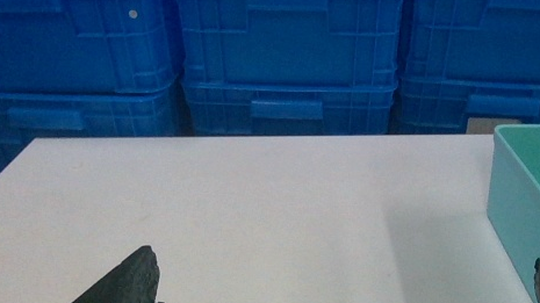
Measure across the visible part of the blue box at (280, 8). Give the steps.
Physical size ≈ 29.2 cm
Edge pixels: (179, 5), (401, 12)
Size in pixels = √((401 - 179)² + (12 - 5)²) = 222 px
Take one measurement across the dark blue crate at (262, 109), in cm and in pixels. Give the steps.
Physical size ≈ 29.4 cm
Edge pixels: (190, 109), (389, 111)
Size in pixels = √((389 - 190)² + (111 - 109)²) = 199 px
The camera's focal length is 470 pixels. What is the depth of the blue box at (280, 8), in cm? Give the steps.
Depth = focal length × physical size / size in pixels = 470 × 29.2 / 222 = 61.8 cm
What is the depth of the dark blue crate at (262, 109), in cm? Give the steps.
Depth = focal length × physical size / size in pixels = 470 × 29.4 / 199 = 69.4 cm
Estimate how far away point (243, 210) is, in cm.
51.1
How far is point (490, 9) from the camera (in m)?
0.640
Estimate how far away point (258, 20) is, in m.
0.622
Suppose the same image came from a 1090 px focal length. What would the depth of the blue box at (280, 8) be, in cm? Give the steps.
Depth = focal length × physical size / size in pixels = 1090 × 29.2 / 222 = 143.4 cm
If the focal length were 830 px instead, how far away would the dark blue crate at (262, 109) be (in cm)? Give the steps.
Depth = focal length × physical size / size in pixels = 830 × 29.4 / 199 = 122.6 cm
